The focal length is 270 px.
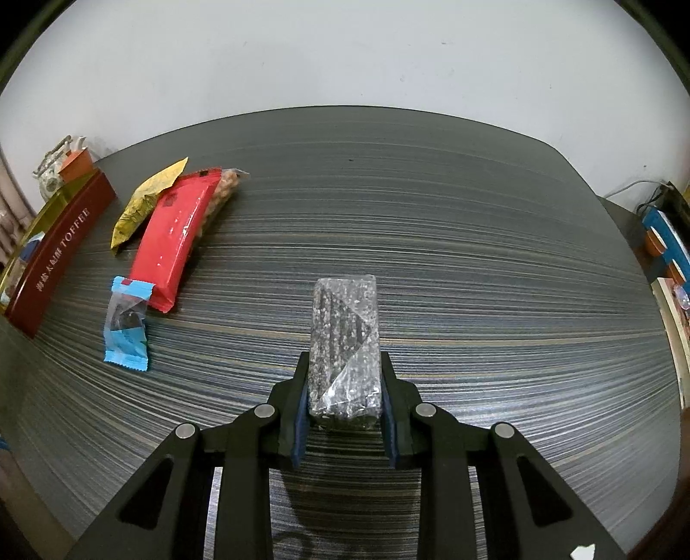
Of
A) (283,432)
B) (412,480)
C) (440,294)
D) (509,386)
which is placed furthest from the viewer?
(440,294)

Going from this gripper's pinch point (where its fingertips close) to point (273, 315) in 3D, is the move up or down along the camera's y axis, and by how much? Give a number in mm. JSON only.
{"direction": "up", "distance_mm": 22}

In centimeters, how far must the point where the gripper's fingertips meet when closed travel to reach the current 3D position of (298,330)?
3.0

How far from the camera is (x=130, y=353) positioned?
12.4 centimetres

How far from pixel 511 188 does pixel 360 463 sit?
0.275 meters

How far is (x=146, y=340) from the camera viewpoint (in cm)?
13.3

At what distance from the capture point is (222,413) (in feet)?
0.370

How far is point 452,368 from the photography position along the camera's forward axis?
0.124 m

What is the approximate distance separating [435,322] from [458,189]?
141 mm

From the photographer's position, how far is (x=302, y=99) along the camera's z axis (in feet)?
1.117

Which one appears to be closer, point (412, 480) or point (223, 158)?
point (412, 480)

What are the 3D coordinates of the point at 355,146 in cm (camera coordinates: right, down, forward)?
(1.5, -15.4, 25.8)

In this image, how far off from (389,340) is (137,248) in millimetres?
220

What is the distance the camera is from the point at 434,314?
0.142 meters

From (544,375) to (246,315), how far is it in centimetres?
17.9

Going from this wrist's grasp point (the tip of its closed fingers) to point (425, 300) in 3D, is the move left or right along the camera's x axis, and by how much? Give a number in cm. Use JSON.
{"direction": "right", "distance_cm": 4.7}

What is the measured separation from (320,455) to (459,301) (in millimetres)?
113

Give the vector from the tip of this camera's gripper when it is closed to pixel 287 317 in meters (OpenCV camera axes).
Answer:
(-0.031, -0.021, 0.015)

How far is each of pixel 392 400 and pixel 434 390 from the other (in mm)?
46

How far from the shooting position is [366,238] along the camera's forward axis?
17.6cm

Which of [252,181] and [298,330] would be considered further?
[252,181]

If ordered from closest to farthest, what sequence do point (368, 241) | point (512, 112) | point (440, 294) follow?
1. point (440, 294)
2. point (368, 241)
3. point (512, 112)

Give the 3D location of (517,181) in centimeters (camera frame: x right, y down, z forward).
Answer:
(19.5, -12.0, 23.1)

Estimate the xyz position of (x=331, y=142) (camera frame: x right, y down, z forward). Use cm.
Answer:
(-1.1, -16.5, 26.6)

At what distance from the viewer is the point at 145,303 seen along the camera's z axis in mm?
129

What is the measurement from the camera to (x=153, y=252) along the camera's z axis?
0.491 ft

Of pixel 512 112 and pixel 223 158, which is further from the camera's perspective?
pixel 512 112
